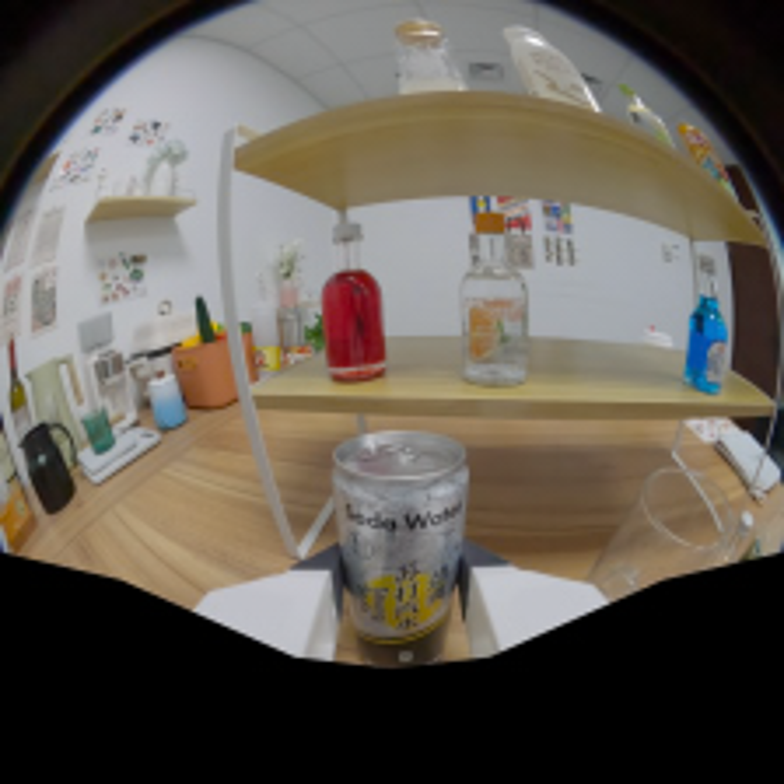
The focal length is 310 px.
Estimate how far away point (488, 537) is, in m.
0.250
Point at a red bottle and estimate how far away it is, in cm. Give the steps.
Pixel: (355, 309)
Edges: (323, 295), (379, 295)
Apparent span = 379 - 323 = 56 px
Real span ≈ 3.4 cm
Distance from the camera = focal length × real span / apparent span = 310 × 3.4 / 56 = 18.8 cm
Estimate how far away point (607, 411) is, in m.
0.132
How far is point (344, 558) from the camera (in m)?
0.101
